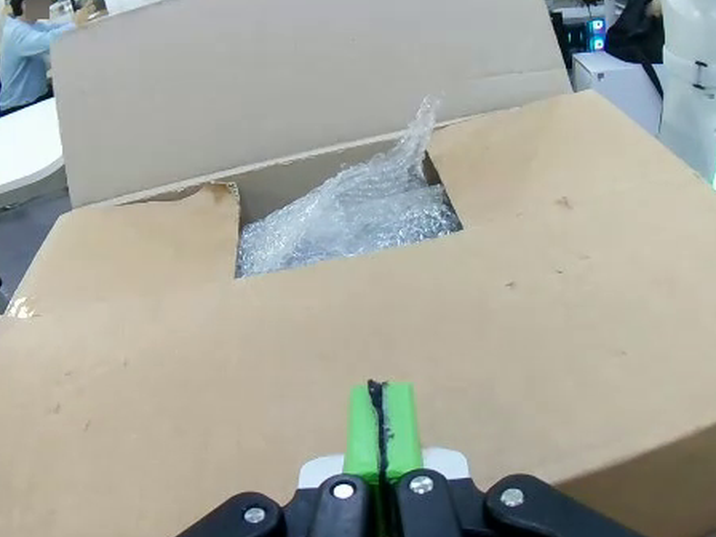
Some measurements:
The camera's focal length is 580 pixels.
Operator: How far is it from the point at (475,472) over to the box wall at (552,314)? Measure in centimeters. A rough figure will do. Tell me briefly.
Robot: Best guess: 7 centimeters.
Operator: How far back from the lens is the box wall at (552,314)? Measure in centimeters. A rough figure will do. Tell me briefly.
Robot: Looks like 19 centimeters.
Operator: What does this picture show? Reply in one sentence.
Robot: A gripper is held in front of a large cardboard box that is partly open, with clear bubble wrap showing inside, in a room with a person in the background.
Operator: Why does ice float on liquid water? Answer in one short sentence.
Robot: Ice floats because it is less dense than liquid water.
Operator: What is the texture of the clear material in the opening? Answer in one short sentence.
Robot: It is crinkled, shiny and bubbly.
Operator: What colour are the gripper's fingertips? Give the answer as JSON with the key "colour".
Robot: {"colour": "green"}
